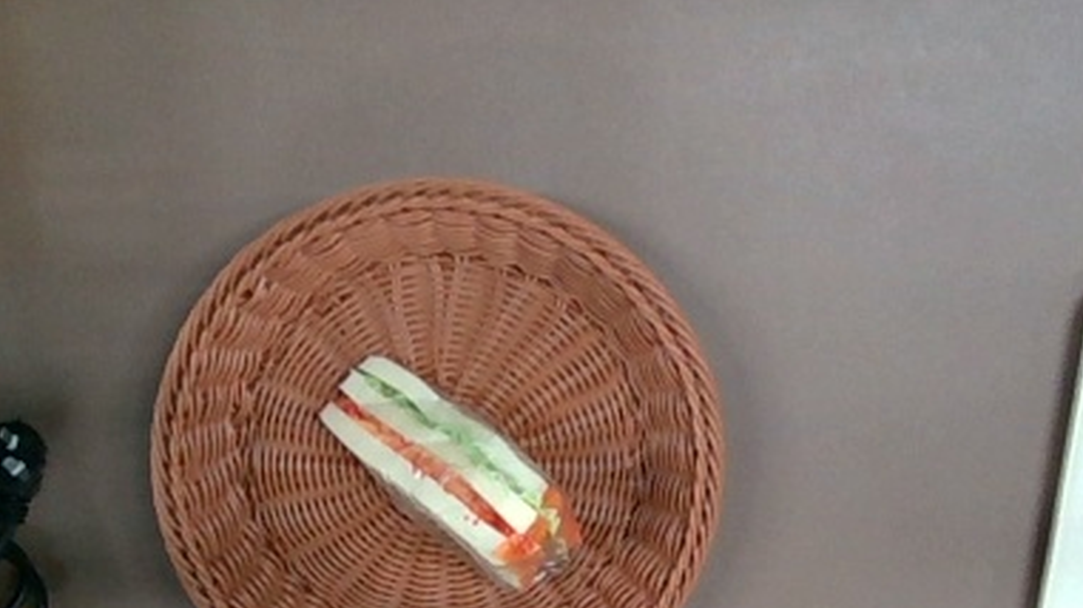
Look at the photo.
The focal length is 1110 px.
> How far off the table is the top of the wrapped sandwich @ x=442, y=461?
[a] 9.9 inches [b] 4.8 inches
[b] 4.8 inches
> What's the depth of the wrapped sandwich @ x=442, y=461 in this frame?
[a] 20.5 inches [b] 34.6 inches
[a] 20.5 inches
